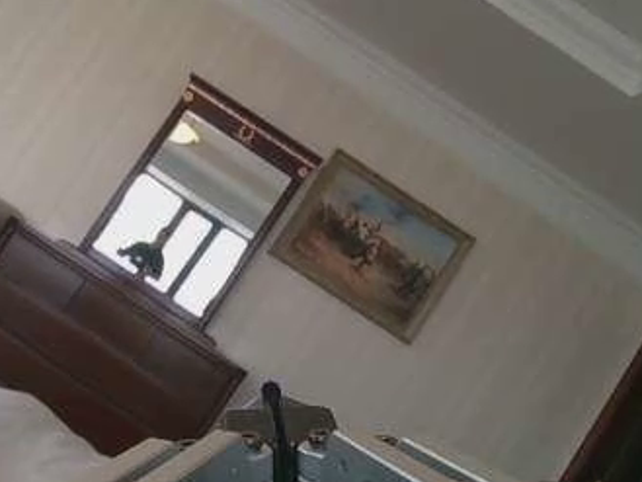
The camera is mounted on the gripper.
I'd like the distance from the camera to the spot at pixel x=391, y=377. 368.0 cm
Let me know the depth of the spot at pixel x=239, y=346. 356.2 cm
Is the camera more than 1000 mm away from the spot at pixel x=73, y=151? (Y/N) Y
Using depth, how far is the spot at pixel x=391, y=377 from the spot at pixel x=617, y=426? 105.4 cm
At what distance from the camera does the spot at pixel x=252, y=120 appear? 358.3 cm
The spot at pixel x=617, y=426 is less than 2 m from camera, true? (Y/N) N
